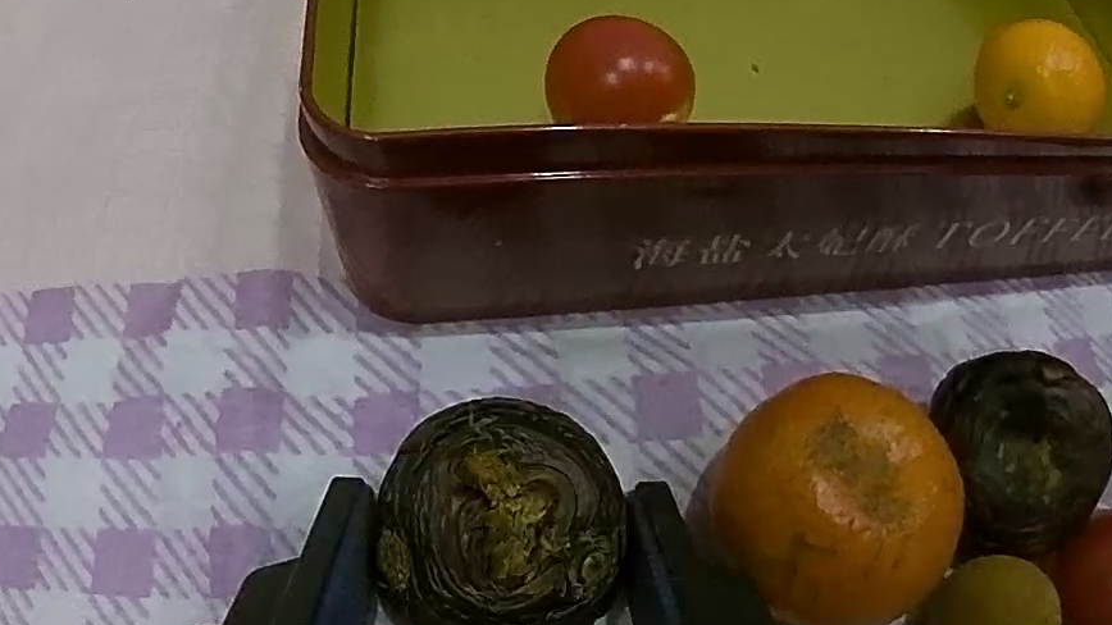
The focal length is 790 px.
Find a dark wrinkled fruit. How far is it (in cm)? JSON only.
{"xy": [502, 524], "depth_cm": 10.3}
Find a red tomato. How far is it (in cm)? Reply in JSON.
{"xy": [616, 67], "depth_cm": 14.8}
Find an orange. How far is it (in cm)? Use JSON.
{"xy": [837, 489], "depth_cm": 10.2}
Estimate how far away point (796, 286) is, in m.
0.149
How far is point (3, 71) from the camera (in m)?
0.192
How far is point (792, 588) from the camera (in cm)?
10.1
